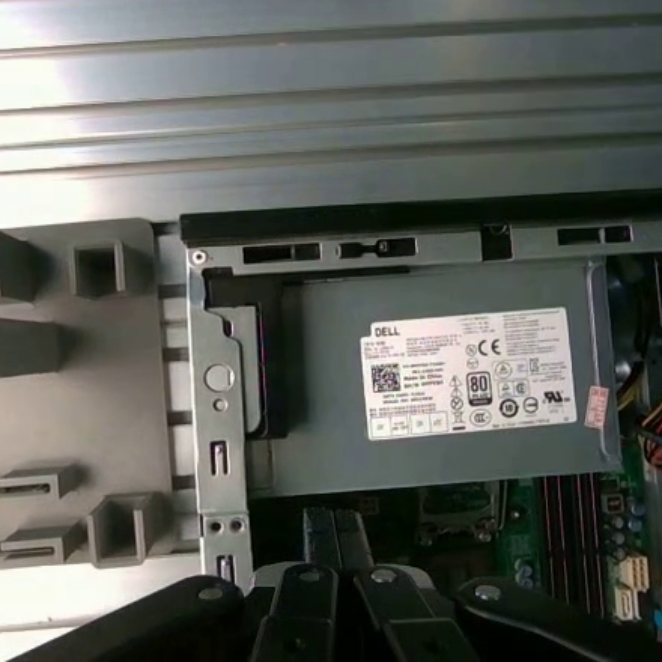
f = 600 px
If an object at the centre and the power supply were listed from left to right, would the power supply be listed before or after the centre object?
Answer: after
Would lifting the power supply straight up in the picture leave it on the left side of the image?
Answer: no
